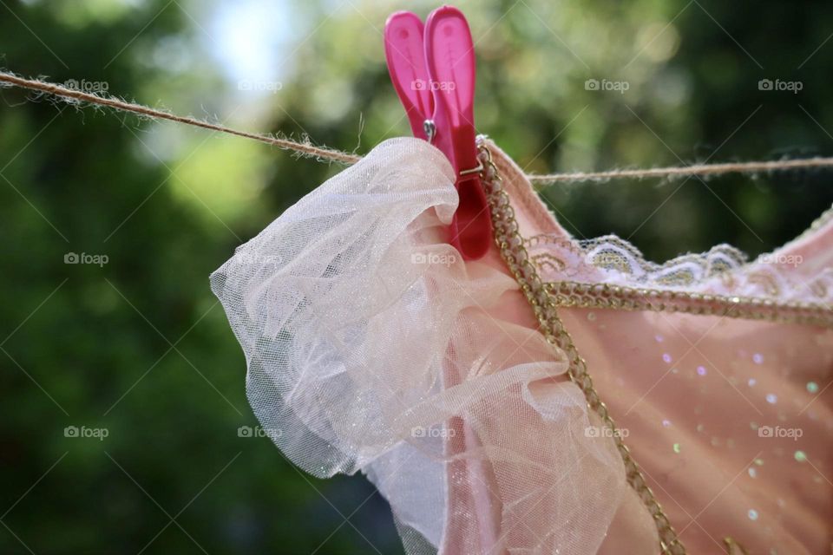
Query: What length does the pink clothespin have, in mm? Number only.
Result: 74
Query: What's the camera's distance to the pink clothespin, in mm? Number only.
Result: 356
